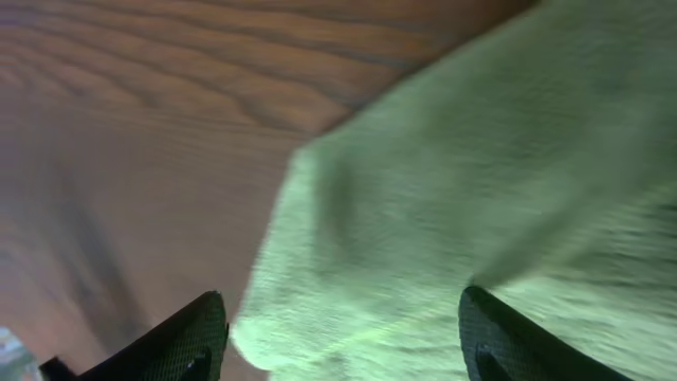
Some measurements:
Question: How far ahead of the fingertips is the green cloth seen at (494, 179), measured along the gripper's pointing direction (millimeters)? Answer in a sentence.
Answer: Along the gripper's pointing direction, the green cloth seen at (494, 179) lies ahead of the fingertips by 26 millimeters.

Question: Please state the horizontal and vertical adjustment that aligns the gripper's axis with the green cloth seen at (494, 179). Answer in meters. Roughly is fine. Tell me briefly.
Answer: You'd move 0.05 meters right and 0.03 meters up.

